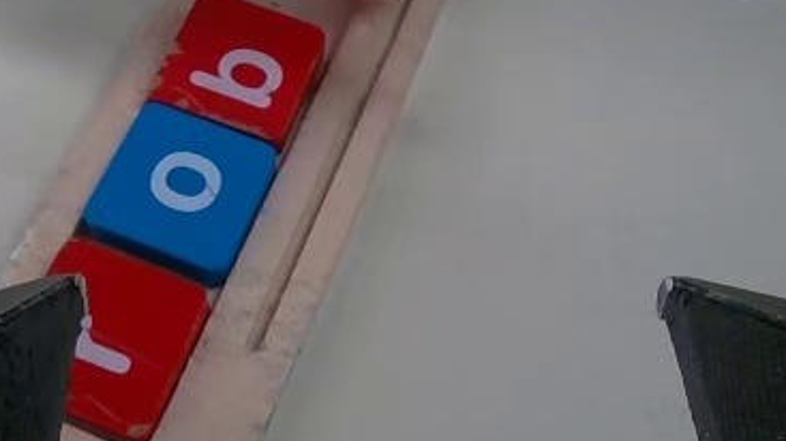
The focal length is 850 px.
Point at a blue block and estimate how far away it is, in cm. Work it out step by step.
Location: (185, 183)
Endpoints: (114, 159), (251, 220)
Apparent size = √((251 − 114)² + (220 − 159)²) = 150 px
Actual size ≈ 3.0 cm
Distance = focal length × actual size / apparent size = 850 × 3.0 / 150 = 17.0 cm
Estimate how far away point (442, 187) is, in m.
0.170
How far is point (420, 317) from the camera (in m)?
0.159
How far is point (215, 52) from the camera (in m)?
0.182
